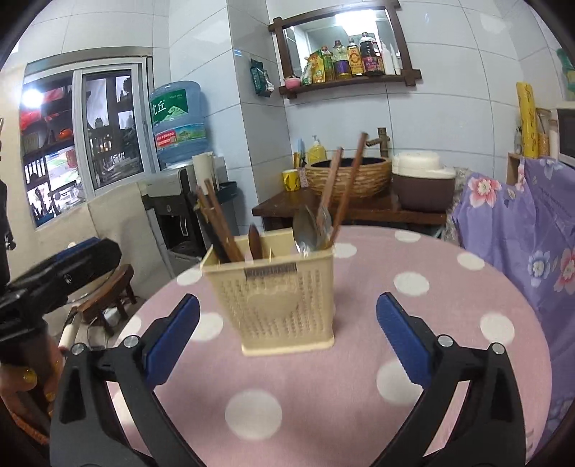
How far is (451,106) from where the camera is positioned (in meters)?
0.739

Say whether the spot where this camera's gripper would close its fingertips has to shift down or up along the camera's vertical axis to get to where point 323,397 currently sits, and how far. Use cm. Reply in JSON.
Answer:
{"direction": "down", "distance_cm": 15.7}

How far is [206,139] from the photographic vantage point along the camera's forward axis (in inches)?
39.69

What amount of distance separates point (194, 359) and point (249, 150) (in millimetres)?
872

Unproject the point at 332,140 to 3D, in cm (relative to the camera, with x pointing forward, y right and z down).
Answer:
(112.7, 24.3, -50.1)

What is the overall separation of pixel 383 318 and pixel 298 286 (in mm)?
130

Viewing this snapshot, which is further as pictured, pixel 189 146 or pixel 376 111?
pixel 376 111

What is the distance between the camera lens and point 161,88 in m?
0.710

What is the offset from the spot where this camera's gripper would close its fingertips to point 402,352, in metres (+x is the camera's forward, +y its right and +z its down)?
(-0.052, 0.049, 0.016)

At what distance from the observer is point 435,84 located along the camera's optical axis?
0.729 m

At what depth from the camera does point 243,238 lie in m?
0.277

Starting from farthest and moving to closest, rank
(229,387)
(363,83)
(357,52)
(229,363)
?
(363,83)
(357,52)
(229,363)
(229,387)

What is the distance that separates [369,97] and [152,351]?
1232mm

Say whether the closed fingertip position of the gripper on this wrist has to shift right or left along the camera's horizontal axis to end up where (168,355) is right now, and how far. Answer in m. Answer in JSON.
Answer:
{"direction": "left", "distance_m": 0.050}

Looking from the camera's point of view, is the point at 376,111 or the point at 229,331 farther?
the point at 376,111

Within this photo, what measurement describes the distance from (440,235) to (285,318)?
2.180 ft

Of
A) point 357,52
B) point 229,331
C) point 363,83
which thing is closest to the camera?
point 229,331

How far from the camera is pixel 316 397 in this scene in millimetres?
204

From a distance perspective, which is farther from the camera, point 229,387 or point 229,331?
point 229,331

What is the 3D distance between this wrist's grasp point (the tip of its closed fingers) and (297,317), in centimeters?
13.5

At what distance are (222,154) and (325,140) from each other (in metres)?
0.564

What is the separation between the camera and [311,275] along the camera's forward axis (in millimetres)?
221

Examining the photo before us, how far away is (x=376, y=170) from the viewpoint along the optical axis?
0.745 metres

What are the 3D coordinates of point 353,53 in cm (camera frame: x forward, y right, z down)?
(78.3, 31.8, -87.1)

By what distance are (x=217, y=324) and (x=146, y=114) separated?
1179 mm

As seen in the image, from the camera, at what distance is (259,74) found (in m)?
0.860

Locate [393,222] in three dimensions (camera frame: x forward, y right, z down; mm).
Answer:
(731, 378, -32)
